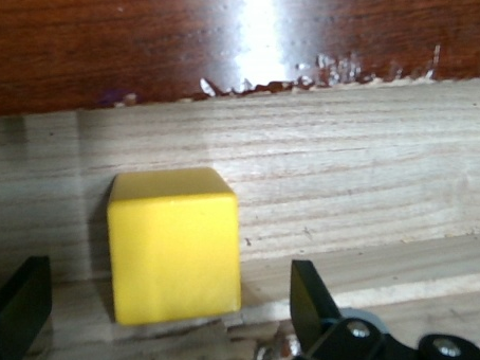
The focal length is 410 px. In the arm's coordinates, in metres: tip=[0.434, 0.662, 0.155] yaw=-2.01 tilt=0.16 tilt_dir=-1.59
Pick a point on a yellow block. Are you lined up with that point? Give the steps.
Yellow block: pixel (173, 247)
Where the gripper would land: (174, 269)
Gap right in the picture ~ -0.001 m
Gap up in the picture ~ 0.013 m
Picture right, in the arm's axes = (cos(yaw), sin(yaw)) = (cos(-2.01), sin(-2.01)) = (-0.425, -0.905)
Picture up, in the arm's axes = (-sin(yaw), cos(yaw)) = (0.905, -0.425)
Move = gap right * picture right + gap up * picture up = -0.001 * (-0.425, -0.905) + 0.013 * (0.905, -0.425) = (0.012, -0.005) m
Target = tip + move = (0.434, 0.662) + (0.012, -0.005) = (0.446, 0.657) m
Length of the move = sqrt(0.012**2 + (-0.005)**2) = 0.013 m
Lined up (within 0.02 m)? 0.013 < 0.02, so yes
